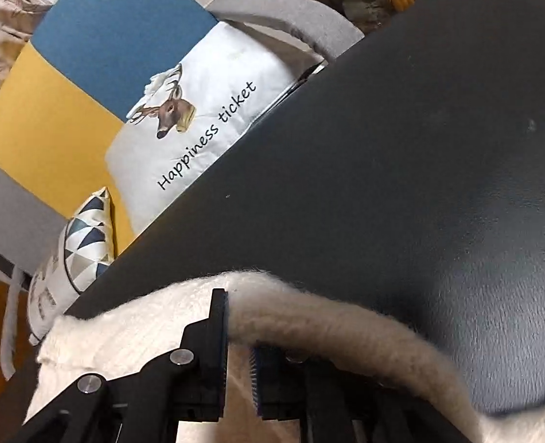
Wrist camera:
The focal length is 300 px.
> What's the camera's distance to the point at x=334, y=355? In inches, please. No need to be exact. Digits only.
3
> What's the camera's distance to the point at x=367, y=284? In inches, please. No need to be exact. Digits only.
6
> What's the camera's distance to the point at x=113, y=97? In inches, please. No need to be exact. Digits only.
29
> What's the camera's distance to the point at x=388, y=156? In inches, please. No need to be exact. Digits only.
7
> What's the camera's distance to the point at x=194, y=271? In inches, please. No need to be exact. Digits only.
9
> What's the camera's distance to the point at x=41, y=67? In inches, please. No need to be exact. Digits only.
24
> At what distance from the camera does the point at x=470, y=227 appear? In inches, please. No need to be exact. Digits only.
5
